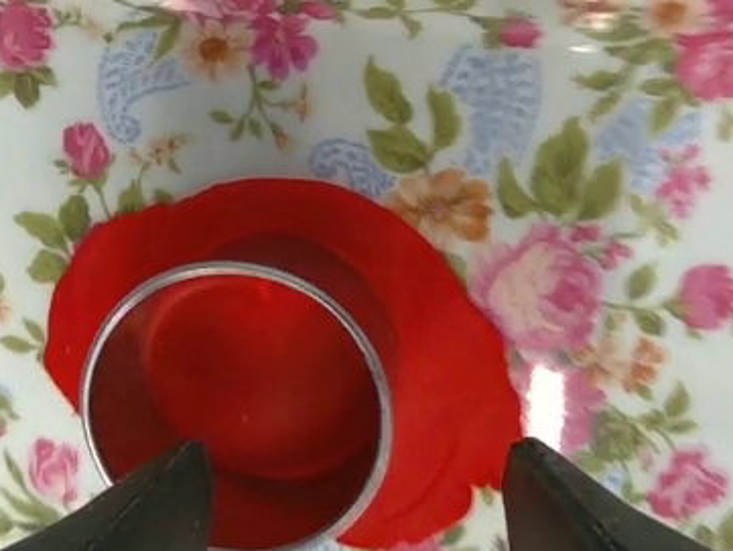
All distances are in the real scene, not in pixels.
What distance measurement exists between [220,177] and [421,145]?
0.050 meters

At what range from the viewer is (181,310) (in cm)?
22.1

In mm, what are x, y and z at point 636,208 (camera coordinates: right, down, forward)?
(62, -15, 205)

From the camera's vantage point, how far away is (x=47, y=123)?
22.0 centimetres

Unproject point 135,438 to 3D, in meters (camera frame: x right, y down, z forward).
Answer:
(-0.057, 0.040, 0.214)

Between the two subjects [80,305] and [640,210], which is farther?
[80,305]

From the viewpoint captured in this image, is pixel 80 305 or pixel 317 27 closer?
pixel 317 27

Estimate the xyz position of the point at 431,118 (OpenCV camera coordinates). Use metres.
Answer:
(0.015, -0.036, 0.207)

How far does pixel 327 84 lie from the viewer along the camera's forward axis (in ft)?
0.683

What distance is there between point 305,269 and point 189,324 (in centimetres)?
4.0

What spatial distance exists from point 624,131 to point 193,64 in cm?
10.1

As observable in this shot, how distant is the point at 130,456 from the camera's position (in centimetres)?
21.1

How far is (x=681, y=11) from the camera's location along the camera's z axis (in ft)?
0.636

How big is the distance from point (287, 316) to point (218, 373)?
2.4cm

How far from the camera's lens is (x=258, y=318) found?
0.724 ft

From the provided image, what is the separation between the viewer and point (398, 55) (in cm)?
20.5

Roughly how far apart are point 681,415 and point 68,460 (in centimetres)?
16.5

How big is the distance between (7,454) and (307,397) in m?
0.093

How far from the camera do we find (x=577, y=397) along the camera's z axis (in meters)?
0.217

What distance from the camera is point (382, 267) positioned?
0.215 metres
